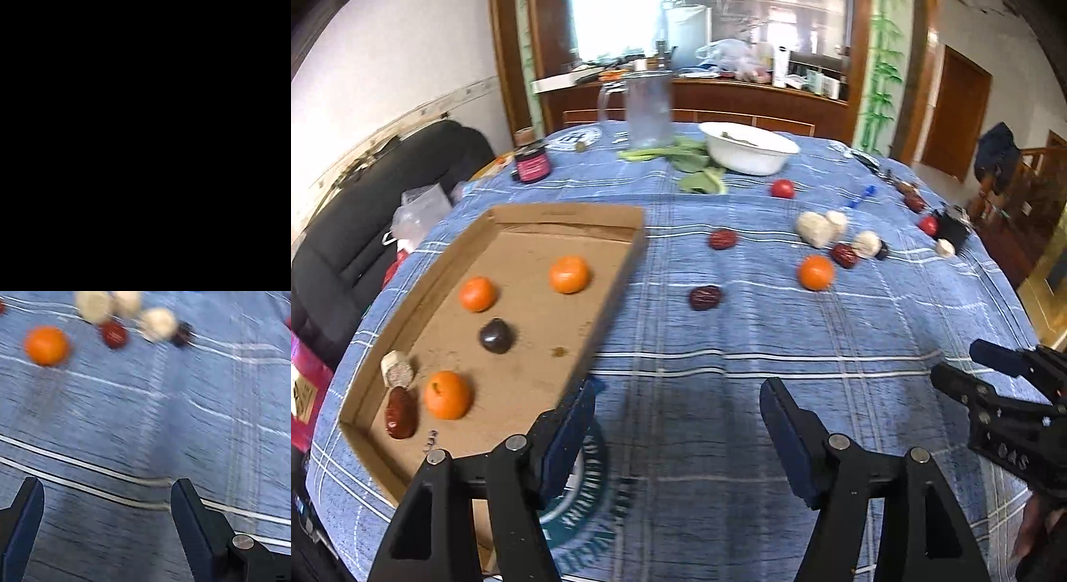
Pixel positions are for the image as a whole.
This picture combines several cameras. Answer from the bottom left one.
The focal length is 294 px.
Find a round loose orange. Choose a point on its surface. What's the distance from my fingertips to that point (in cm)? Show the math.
Where the fingertips would meet: pixel (108, 487), depth ~ 12.9 cm
Round loose orange: pixel (46, 345), depth ~ 21.2 cm
Forward = object depth - fingertip depth = 21.2 - 12.9 = 8.3 cm
Right of the fingertips ~ -4.5 cm
Down from the fingertips ~ -8.3 cm
Distance = sqrt(forward**2 + right**2 + down**2) = sqrt(8.3**2 + (-4.5)**2 + (-8.3)**2) = 12.6 cm
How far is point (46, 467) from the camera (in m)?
0.176
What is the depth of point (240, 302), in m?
0.304
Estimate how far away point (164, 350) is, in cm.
24.4
